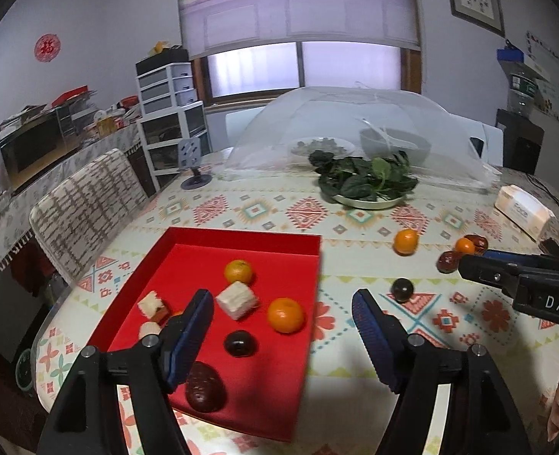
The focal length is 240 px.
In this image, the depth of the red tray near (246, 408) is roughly 6.3 inches.
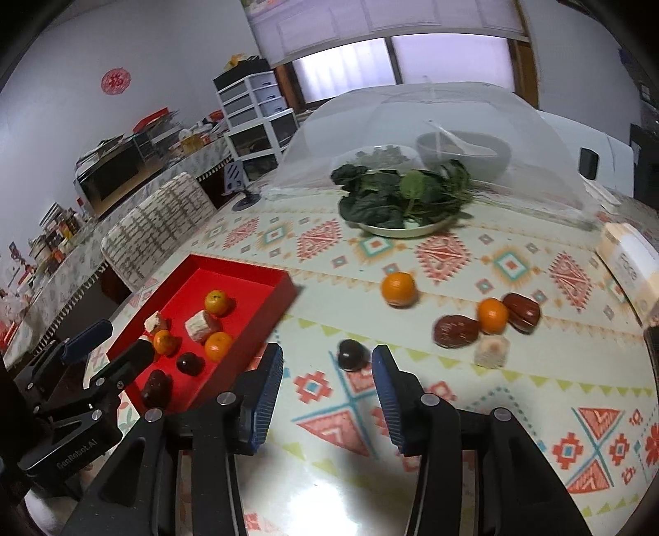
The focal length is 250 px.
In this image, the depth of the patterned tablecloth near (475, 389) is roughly 6.7 inches.
